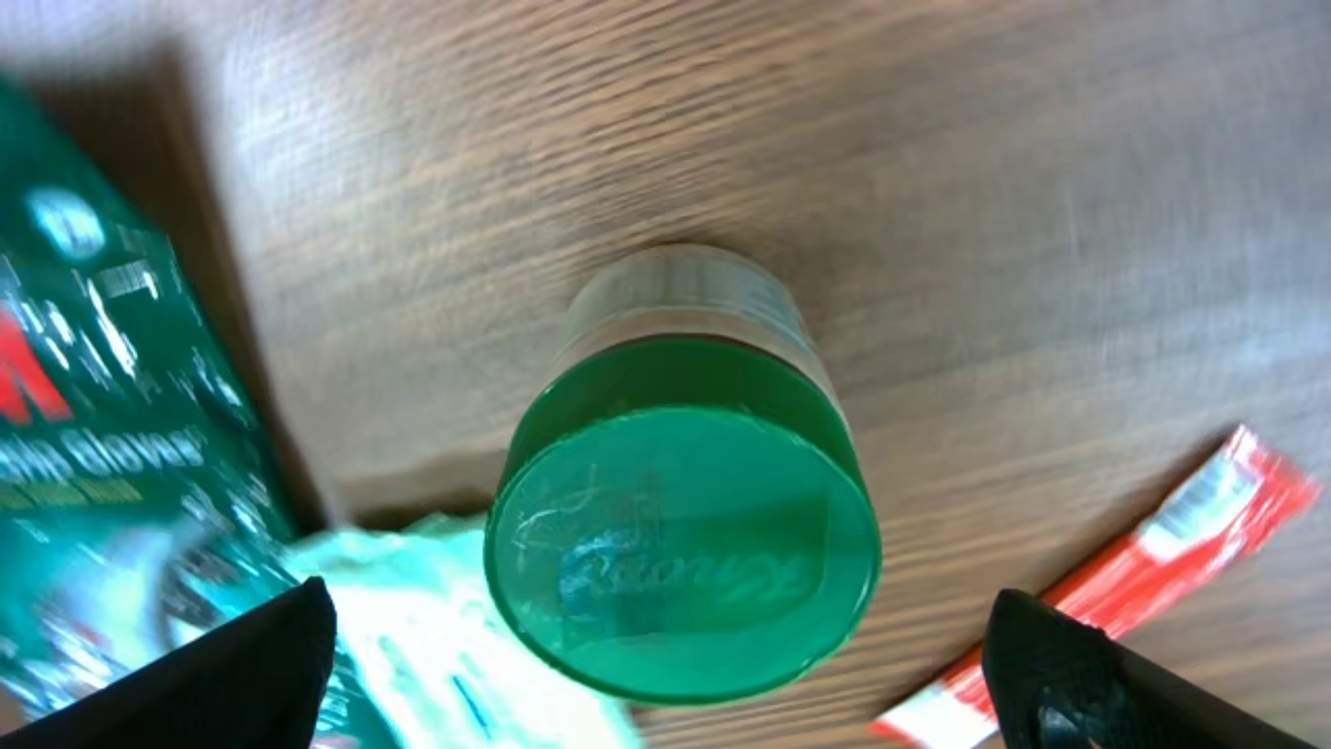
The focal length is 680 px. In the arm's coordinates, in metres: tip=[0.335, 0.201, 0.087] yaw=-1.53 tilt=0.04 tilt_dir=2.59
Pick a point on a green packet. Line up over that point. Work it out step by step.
Green packet: pixel (146, 527)
Where the gripper would land: (659, 574)
Error right in the picture ≈ -0.158 m
Error up in the picture ≈ -0.060 m, after correcting for the viewing angle (in raw pixels, the point is above the landing spot)
Picture right, in the arm's axes = (cos(yaw), sin(yaw)) = (cos(-1.53), sin(-1.53)) = (0.041, -0.999)
Picture up, in the arm's axes = (-sin(yaw), cos(yaw)) = (0.999, 0.041)
Move = error right × picture right + error up × picture up = -0.158 × (0.041, -0.999) + (-0.060) × (0.999, 0.041) = (-0.066, 0.155) m
New position = tip + move = (0.335, 0.201) + (-0.066, 0.155) = (0.269, 0.356) m
Length of the move = √((-0.066)² + 0.155²) = 0.168 m
Lined up to begin with (within 0.02 m)? 0.168 ≥ 0.02, so no
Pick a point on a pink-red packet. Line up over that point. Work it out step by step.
Pink-red packet: pixel (1250, 489)
Where the gripper would land: (659, 574)
Error right in the picture ≈ 0.168 m
Error up in the picture ≈ -0.041 m, after correcting for the viewing angle (in raw pixels, the point is above the landing spot)
Picture right, in the arm's axes = (cos(yaw), sin(yaw)) = (cos(-1.53), sin(-1.53)) = (0.041, -0.999)
Picture up, in the arm's axes = (-sin(yaw), cos(yaw)) = (0.999, 0.041)
Move = error right × picture right + error up × picture up = 0.168 × (0.041, -0.999) + (-0.041) × (0.999, 0.041) = (-0.034, -0.170) m
New position = tip + move = (0.335, 0.201) + (-0.034, -0.170) = (0.301, 0.031) m
Length of the move = √((-0.034)² + (-0.170)²) = 0.173 m
Lined up to begin with (within 0.02 m)? 0.173 ≥ 0.02, so no
